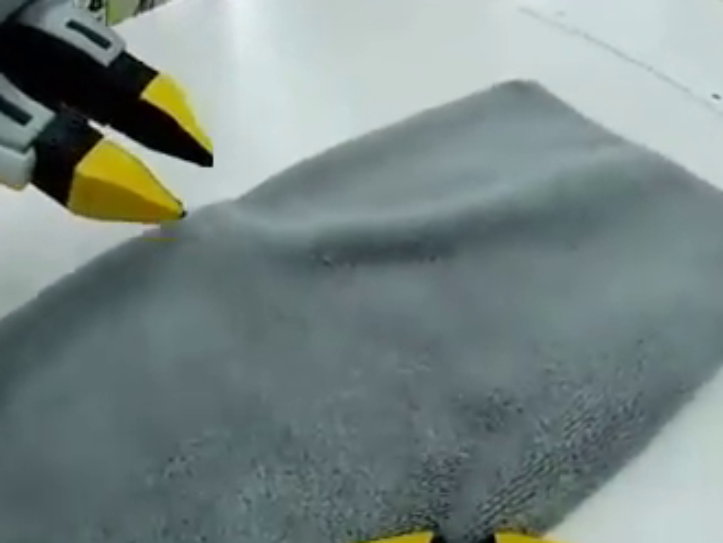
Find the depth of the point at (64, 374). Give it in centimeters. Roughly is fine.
approximately 17 centimeters
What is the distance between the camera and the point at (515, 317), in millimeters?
approximately 155 millimeters
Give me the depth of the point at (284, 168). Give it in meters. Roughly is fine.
approximately 0.25 meters
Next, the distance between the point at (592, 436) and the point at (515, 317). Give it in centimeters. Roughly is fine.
approximately 5 centimeters
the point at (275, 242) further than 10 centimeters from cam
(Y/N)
Y
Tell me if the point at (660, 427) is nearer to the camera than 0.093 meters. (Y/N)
N
